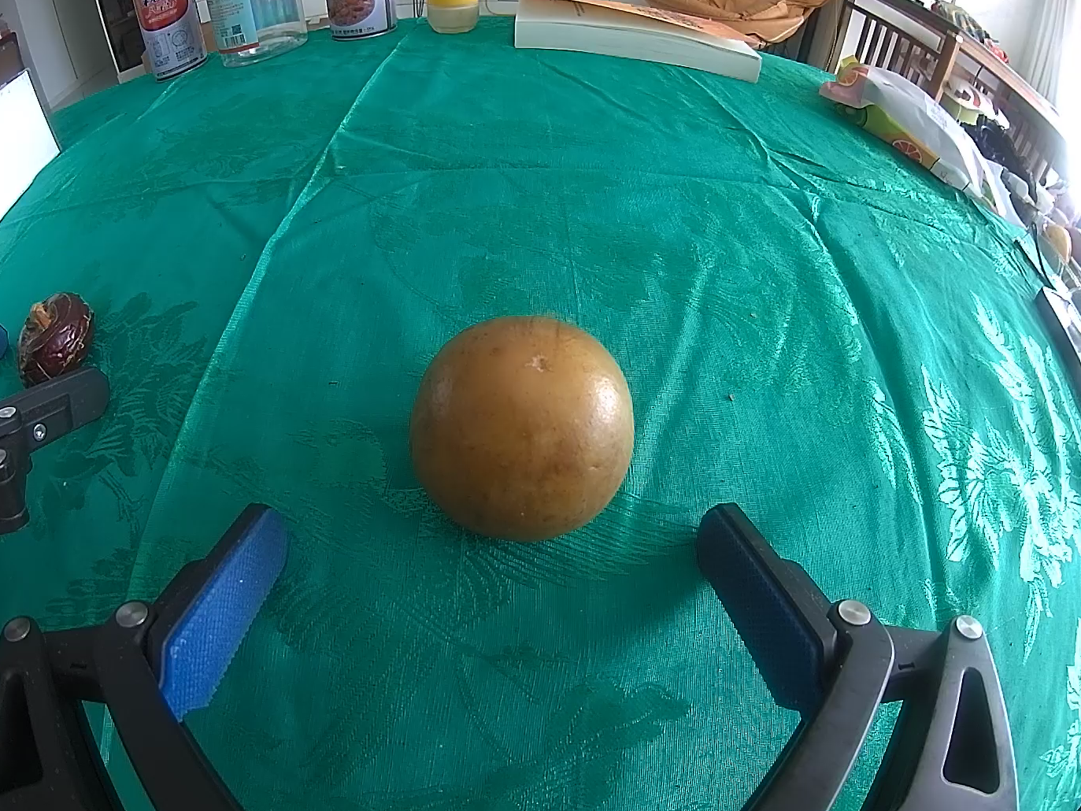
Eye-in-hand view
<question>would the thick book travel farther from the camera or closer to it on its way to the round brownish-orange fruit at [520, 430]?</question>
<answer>closer</answer>
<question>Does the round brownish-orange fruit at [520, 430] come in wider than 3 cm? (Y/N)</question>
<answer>Y</answer>
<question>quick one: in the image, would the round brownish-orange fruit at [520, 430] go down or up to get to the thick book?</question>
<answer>up</answer>
